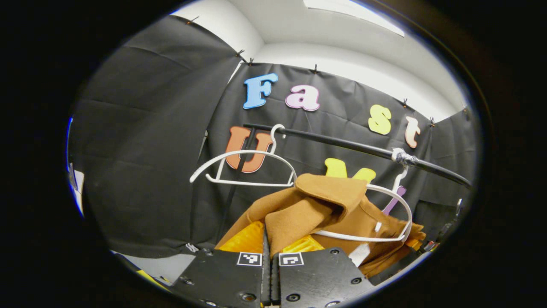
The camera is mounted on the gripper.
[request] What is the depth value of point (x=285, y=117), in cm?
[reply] 79.2 cm
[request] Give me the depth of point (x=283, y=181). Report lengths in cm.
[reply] 76.3 cm
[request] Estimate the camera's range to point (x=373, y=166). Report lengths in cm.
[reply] 61.6 cm
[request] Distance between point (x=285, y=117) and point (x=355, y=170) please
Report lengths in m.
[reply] 0.536 m
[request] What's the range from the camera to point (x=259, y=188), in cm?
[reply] 78.4 cm
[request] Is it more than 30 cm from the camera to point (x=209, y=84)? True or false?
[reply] true
